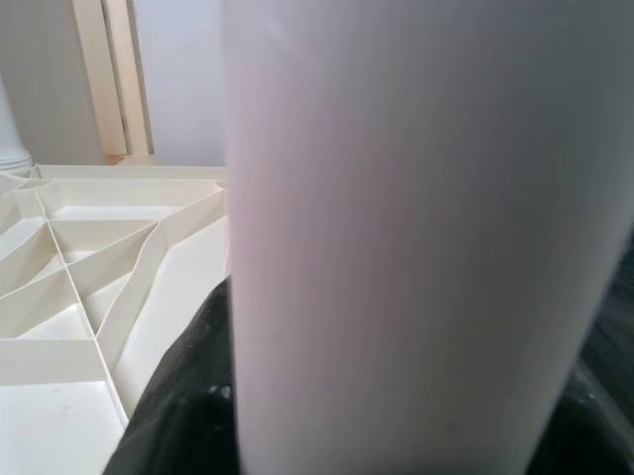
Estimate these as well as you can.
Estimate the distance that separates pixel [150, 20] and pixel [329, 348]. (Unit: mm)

571 mm

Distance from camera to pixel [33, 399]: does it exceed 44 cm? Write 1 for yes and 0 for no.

0

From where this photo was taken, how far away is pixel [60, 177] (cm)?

47 cm

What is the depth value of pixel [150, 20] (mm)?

507 mm

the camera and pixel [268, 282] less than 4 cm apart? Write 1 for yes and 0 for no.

0

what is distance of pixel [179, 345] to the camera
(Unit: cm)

7 cm

